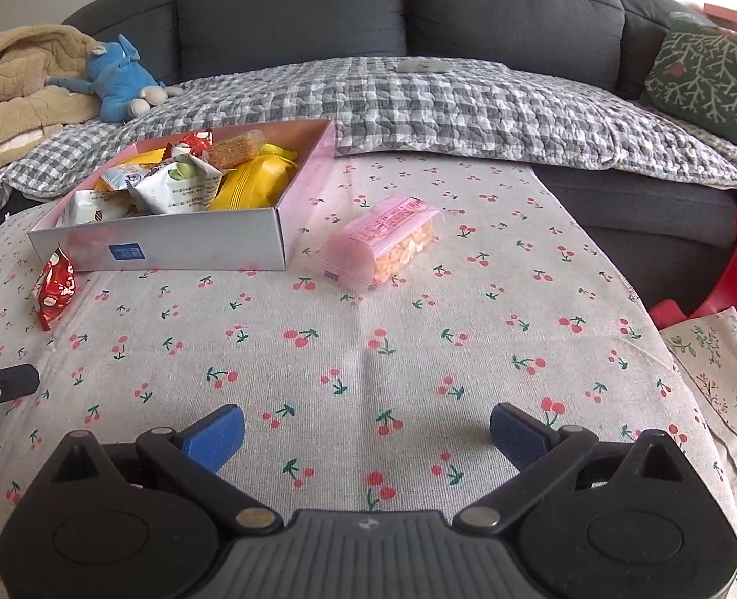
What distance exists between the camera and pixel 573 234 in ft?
0.89

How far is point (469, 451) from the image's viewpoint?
0.14 m

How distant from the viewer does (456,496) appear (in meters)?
0.13

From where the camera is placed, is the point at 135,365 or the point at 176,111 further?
the point at 176,111

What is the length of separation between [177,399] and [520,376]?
165 millimetres

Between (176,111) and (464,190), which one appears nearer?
(464,190)

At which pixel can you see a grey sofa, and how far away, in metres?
[396,22], 0.726 metres

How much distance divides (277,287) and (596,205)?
409mm

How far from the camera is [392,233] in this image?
0.22 metres

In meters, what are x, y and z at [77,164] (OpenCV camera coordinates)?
(-0.431, -0.208, 0.418)

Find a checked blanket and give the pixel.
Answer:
[447,104]

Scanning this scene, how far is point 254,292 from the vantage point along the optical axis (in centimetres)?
22.2

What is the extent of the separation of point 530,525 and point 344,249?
0.18 m

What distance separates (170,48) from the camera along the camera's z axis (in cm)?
71.7

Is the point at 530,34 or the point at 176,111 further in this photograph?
the point at 530,34

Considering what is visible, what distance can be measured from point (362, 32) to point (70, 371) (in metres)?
0.86

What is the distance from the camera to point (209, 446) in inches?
3.86

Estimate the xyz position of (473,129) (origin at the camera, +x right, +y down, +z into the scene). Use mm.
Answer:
(113, -184, 371)

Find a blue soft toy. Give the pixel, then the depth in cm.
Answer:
(115, 81), 57.1 cm

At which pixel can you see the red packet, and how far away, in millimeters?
(56, 285), 209 millimeters

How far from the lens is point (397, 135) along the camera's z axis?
369mm
